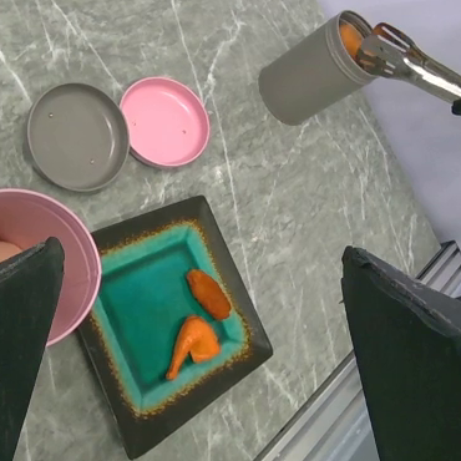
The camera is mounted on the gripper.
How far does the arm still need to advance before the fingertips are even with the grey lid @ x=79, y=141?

29.1 centimeters more.

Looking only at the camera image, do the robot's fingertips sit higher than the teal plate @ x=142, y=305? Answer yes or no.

Yes.

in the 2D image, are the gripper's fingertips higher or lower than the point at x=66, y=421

The gripper's fingertips are higher in the 2D image.

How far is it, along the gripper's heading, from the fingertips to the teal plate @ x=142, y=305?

Roughly 15.2 centimeters.

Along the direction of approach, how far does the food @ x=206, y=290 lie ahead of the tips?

About 18.3 centimeters, forward only.

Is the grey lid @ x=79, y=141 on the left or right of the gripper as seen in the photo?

Going by the photo, left.

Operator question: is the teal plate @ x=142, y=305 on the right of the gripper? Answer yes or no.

no

